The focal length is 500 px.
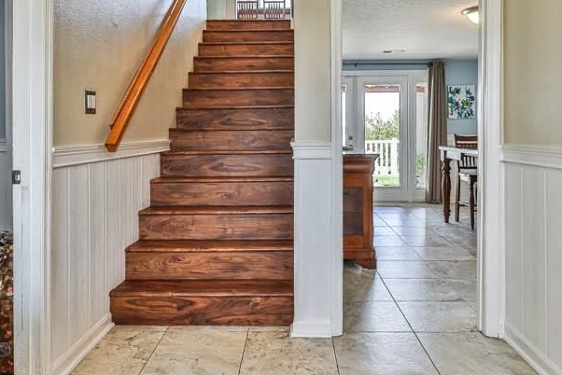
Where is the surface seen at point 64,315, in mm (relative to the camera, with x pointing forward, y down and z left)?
(2147, 543, 923)

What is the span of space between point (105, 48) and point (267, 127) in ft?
5.17

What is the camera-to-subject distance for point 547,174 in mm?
2115

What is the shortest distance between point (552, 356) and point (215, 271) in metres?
1.66

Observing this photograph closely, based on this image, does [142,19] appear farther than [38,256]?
Yes

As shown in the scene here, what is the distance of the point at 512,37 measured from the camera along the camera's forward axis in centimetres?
238

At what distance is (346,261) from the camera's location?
13.4 feet

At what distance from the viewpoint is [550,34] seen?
2.05 m

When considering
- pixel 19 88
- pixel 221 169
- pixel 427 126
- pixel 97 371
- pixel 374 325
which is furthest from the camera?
pixel 427 126

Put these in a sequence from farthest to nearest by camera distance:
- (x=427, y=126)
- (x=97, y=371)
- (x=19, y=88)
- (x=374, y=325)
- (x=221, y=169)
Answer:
(x=427, y=126), (x=221, y=169), (x=374, y=325), (x=97, y=371), (x=19, y=88)

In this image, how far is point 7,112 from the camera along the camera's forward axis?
3.41 m

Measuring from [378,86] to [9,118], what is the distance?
557cm

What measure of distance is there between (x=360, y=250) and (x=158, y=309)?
175cm

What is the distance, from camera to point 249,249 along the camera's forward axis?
2889mm

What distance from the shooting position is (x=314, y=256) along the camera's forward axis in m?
2.56

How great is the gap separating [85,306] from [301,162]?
1233mm

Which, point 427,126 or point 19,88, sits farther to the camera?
point 427,126

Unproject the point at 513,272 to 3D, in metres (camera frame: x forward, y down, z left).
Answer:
(2.46, 0.40, -1.10)

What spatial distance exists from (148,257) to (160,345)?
57 centimetres

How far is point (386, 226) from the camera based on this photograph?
580cm

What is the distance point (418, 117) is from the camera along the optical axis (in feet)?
25.3

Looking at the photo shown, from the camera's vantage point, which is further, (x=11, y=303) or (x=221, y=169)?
(x=221, y=169)

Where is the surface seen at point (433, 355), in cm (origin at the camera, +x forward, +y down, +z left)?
(241, 77, -70)
